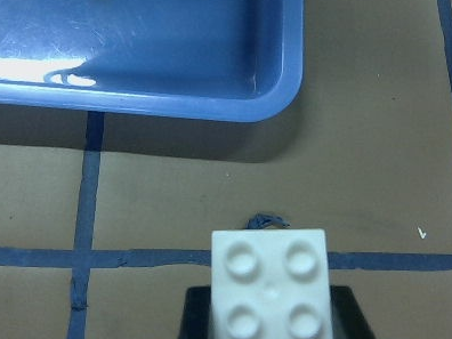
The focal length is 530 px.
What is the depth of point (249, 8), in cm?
36.8
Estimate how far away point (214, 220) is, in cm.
31.4
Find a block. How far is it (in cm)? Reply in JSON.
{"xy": [271, 299], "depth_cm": 14.3}
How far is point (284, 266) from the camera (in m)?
0.146
